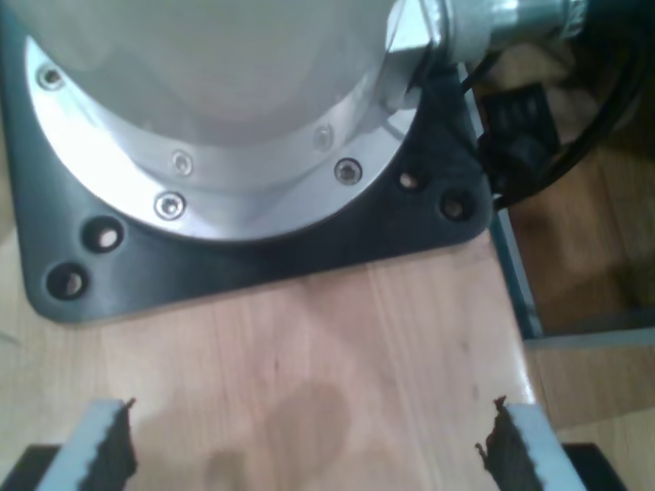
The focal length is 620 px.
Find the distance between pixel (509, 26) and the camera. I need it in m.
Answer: 0.17m.
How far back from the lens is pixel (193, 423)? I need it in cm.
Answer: 19cm.
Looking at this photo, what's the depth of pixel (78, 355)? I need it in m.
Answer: 0.19m.
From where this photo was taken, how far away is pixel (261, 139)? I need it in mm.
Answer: 117mm.
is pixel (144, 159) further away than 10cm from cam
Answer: Yep.
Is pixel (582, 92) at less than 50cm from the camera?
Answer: Nope.
